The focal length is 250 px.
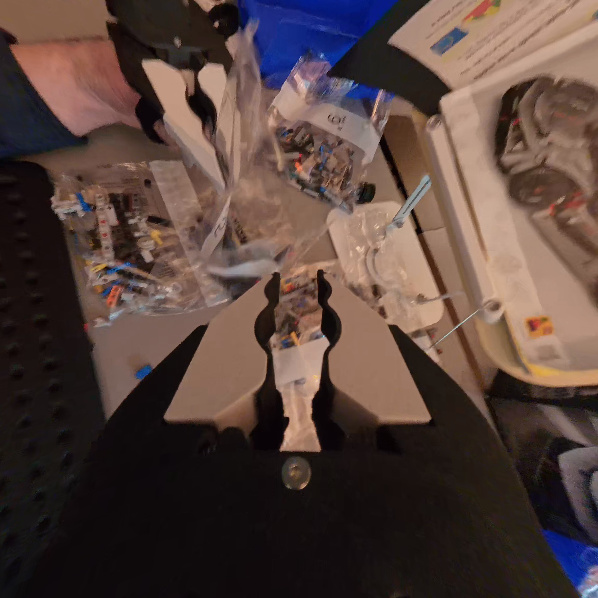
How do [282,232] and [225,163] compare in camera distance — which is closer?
[225,163]

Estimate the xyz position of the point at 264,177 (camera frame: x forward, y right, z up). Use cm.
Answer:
(38.0, -5.2, 18.4)

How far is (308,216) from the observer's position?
0.391 m

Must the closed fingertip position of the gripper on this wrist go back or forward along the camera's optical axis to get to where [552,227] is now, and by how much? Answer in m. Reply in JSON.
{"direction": "forward", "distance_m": 0.058}

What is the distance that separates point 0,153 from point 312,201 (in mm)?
353

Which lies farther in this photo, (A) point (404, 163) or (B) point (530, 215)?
(A) point (404, 163)

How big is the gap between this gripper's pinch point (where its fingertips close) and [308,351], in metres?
0.187

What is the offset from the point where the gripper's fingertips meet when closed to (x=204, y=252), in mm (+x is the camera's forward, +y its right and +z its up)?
(63, -82, 25)

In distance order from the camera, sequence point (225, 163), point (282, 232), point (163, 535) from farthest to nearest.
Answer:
point (282, 232) → point (225, 163) → point (163, 535)

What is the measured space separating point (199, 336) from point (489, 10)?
426 mm

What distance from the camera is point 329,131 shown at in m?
0.373

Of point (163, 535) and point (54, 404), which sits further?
point (54, 404)

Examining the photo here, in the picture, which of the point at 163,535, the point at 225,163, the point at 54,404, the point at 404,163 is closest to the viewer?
the point at 163,535

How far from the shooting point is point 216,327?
92 mm

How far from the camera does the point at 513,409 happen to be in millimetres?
385

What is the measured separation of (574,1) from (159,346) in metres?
0.521

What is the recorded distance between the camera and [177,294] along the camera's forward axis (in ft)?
0.991

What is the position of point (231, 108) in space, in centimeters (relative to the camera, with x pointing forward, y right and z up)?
(16.8, -4.5, 12.7)

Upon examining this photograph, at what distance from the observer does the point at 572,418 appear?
0.322 meters

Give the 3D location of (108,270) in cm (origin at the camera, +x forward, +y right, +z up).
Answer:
(27.7, -21.1, 3.1)

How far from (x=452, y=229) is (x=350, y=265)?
160mm

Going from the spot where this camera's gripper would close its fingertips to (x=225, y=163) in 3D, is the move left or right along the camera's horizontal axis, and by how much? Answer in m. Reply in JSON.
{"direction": "left", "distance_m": 0.060}

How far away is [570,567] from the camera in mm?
287

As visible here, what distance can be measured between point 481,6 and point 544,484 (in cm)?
61.5

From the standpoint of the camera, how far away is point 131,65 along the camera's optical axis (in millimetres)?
184

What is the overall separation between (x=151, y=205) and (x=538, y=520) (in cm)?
72.6

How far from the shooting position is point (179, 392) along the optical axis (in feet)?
0.226
